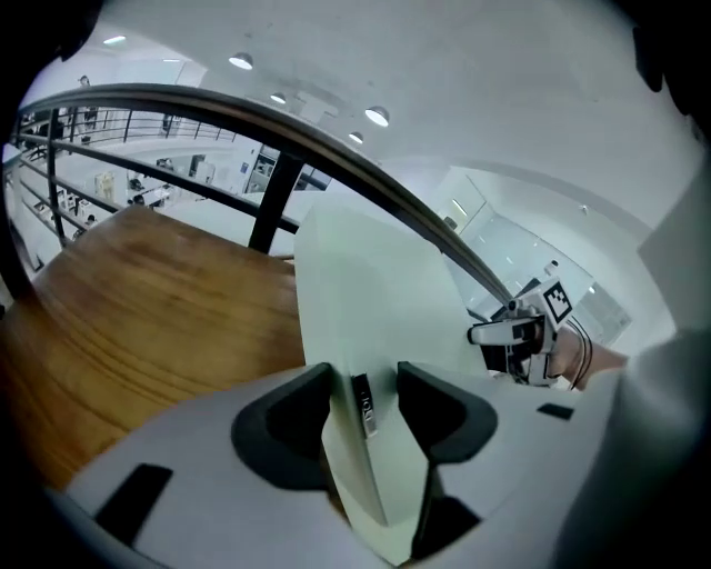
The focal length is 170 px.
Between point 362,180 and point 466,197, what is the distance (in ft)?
12.530

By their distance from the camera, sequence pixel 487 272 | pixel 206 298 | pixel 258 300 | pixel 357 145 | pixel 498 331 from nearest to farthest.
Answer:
pixel 498 331
pixel 206 298
pixel 258 300
pixel 487 272
pixel 357 145

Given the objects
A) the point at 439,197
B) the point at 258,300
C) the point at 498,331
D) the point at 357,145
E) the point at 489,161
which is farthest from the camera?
the point at 357,145

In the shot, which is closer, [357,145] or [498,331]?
[498,331]

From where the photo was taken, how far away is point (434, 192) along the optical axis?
9.149 ft

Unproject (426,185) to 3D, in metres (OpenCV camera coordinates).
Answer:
(1.410, -2.055, 3.055)

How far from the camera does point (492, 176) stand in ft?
8.320

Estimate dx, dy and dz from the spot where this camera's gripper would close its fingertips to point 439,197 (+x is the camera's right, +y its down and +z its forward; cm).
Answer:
(155.5, -172.2, 272.9)

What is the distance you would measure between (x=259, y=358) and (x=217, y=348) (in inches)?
2.46

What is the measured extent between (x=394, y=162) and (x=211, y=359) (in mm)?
5838

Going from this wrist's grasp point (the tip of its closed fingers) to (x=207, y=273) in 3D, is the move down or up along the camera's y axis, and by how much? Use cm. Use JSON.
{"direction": "up", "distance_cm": 7.2}

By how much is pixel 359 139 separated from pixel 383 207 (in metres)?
6.220

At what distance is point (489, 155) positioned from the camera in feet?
5.067

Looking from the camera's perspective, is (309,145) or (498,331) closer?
(498,331)

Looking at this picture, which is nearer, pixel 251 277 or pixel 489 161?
pixel 251 277

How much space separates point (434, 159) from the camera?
2721mm

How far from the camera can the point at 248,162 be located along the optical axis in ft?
17.135

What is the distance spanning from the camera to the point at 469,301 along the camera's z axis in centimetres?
314.2

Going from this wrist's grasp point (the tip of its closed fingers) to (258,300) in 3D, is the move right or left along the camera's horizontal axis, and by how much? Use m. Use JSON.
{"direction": "left", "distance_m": 0.192}

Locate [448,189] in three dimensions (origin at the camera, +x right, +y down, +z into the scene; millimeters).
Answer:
(1731, -1816, 2752)

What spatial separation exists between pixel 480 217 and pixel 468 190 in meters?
0.710

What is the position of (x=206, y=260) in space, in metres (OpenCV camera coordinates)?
(-0.299, -0.046, 0.263)

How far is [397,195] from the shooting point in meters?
0.397

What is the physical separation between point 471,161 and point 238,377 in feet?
10.384

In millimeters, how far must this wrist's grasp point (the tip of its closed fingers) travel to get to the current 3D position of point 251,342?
208

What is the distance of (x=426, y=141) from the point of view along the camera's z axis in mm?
2900

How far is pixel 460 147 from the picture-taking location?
203.4 centimetres
